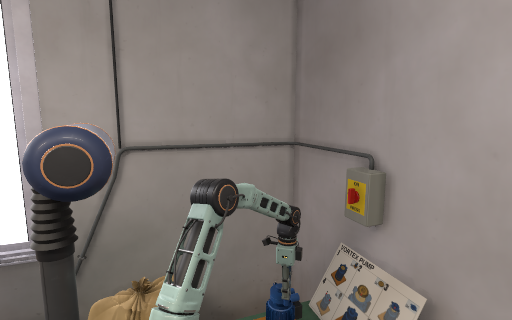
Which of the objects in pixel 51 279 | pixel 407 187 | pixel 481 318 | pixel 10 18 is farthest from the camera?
pixel 10 18

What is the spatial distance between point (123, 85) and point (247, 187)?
0.908 m

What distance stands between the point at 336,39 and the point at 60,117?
4.098ft

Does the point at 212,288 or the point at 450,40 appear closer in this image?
the point at 450,40

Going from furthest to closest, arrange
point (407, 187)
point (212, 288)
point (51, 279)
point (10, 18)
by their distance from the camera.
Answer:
point (212, 288) > point (10, 18) > point (407, 187) > point (51, 279)

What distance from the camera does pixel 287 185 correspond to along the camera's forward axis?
1724 millimetres

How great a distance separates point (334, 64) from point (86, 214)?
132.4cm

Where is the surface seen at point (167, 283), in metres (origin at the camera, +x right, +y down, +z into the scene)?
(-0.189, 0.263, 0.625)

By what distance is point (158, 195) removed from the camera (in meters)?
1.459

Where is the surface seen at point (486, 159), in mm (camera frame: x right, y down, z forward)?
(598, -1, 760)

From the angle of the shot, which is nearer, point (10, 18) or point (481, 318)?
point (481, 318)

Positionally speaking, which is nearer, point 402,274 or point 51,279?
point 51,279

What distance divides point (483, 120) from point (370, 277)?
63.4 cm

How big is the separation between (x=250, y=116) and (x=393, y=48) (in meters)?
0.773

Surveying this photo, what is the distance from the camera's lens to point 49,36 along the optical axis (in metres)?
1.208

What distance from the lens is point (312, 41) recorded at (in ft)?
4.840

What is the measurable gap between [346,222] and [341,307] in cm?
34.9

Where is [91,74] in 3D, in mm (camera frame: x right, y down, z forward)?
(-719, -374, 1282)

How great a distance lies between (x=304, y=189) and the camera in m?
1.621

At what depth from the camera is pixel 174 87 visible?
1416mm

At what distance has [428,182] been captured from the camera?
918 millimetres

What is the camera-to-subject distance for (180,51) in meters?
1.403

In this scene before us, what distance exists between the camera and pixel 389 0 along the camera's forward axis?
1021 millimetres
